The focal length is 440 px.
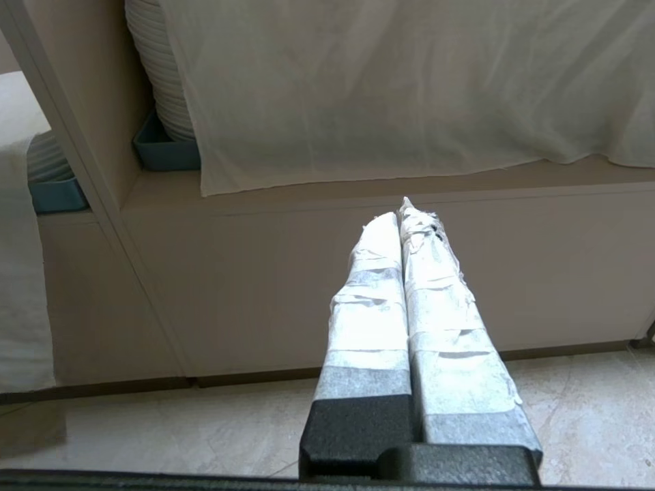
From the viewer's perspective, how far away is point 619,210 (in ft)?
1.873

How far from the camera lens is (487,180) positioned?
562mm

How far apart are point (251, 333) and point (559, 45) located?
0.597 m

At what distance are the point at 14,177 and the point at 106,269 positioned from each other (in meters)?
0.152

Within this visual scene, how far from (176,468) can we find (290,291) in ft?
1.184

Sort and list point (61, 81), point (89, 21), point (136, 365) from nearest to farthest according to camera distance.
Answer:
point (61, 81)
point (89, 21)
point (136, 365)

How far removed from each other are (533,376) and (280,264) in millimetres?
518

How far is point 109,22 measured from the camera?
0.548 metres

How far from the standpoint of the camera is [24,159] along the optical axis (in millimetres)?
522

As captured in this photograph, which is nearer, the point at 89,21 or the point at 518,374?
the point at 89,21

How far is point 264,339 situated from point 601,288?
1.814 ft

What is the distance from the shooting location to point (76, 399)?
826 mm

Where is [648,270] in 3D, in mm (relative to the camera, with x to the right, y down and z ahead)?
(505, 39, 647)

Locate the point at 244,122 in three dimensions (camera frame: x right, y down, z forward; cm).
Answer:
(-10.4, -15.5, 56.3)

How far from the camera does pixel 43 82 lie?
0.455 m

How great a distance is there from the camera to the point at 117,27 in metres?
0.566

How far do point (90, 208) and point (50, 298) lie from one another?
0.579ft

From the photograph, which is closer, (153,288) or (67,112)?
(67,112)

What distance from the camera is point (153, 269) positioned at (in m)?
0.616

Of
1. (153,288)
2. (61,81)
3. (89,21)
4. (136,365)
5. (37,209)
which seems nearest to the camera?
(61,81)

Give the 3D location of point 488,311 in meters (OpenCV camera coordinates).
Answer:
(0.263, 0.108, 0.699)

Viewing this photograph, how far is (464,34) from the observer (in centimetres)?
50.9
